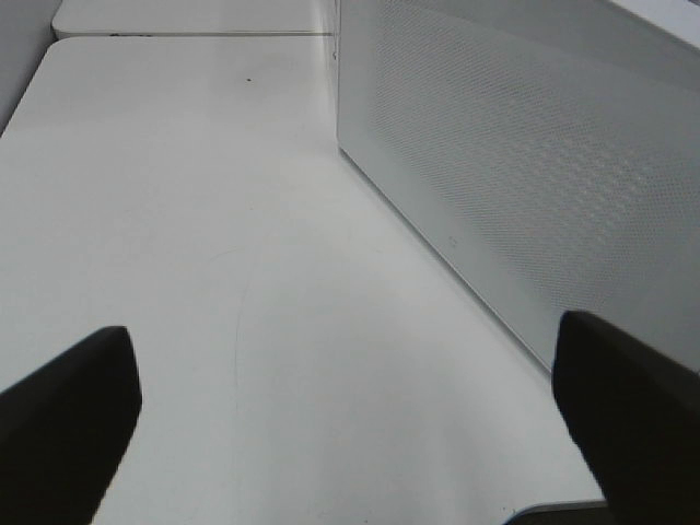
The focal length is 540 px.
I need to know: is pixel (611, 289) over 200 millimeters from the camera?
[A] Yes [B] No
A
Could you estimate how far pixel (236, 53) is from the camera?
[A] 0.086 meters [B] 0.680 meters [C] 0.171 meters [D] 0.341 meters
B
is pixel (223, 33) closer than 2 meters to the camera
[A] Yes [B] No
A
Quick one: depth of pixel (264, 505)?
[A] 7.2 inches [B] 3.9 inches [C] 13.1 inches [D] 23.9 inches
C
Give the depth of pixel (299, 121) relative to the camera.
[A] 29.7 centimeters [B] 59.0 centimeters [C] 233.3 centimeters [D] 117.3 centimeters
B
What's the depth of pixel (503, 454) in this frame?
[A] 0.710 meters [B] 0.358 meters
B
